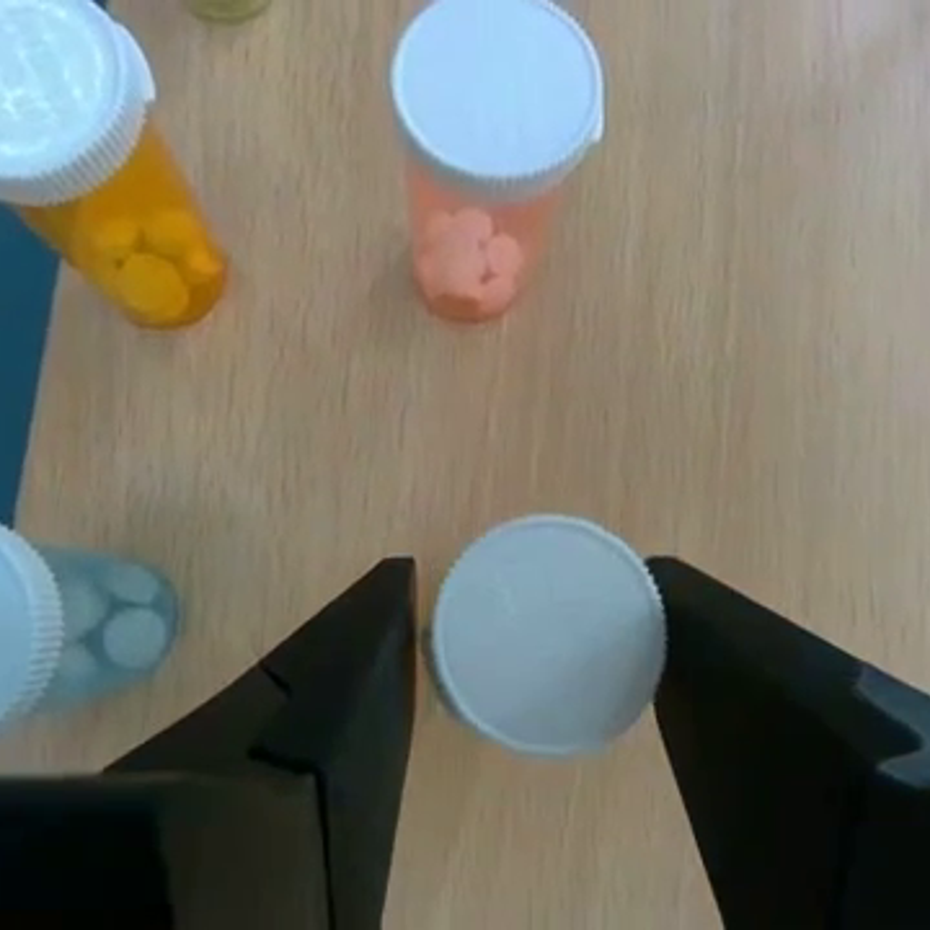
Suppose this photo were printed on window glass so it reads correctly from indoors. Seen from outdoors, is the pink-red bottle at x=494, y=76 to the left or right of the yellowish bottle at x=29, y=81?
left
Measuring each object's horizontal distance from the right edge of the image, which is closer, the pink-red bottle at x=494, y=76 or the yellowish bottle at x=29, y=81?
the pink-red bottle
